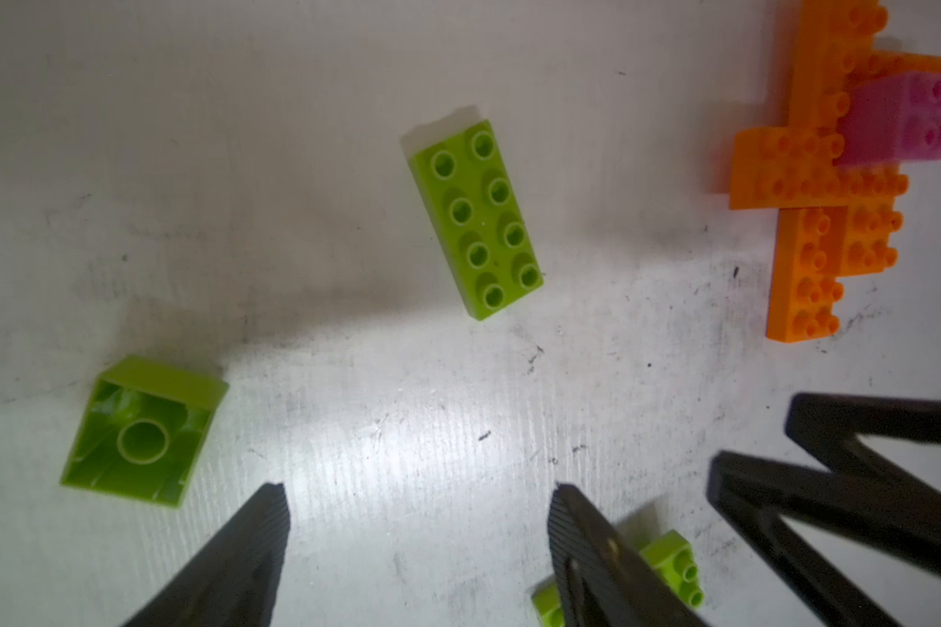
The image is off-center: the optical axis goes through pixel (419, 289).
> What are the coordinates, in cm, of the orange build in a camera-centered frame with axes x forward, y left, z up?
(16.1, -17.1, 4.1)
